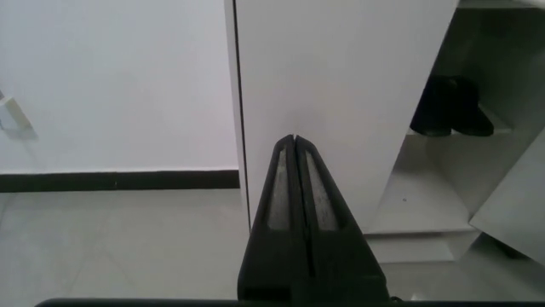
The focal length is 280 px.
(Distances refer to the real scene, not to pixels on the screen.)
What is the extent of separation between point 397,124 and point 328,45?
17.0 centimetres

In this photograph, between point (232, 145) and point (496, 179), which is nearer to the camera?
point (496, 179)

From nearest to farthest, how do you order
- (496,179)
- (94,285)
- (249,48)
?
1. (249,48)
2. (496,179)
3. (94,285)

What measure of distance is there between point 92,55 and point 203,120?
10.81 inches

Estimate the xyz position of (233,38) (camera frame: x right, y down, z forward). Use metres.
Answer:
(-0.042, -0.134, 0.317)

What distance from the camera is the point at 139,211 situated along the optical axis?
81.0 centimetres

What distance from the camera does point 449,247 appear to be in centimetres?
71.4

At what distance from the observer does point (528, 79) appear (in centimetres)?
49.2

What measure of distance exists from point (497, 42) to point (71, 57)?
88.9cm

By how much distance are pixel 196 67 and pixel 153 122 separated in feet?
0.639

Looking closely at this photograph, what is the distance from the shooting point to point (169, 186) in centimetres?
85.2

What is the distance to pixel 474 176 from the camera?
2.030 ft

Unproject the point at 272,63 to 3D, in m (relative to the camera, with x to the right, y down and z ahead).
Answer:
(0.002, -0.115, 0.341)

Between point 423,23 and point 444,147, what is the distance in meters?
0.494

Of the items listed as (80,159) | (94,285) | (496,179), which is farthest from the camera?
(80,159)

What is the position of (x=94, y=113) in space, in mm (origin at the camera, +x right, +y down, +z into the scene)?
(-442, -110, 698)

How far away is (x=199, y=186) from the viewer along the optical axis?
856mm

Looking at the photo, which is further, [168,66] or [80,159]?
[80,159]

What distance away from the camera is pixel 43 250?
72.7 centimetres

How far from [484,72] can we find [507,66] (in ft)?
0.185

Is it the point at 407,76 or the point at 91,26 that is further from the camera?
the point at 91,26

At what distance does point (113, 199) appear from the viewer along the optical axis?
32.99 inches

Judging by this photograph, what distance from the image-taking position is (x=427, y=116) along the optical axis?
0.522 meters
